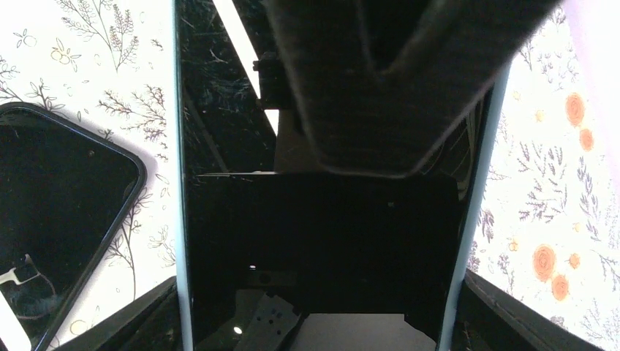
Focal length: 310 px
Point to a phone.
x=322, y=234
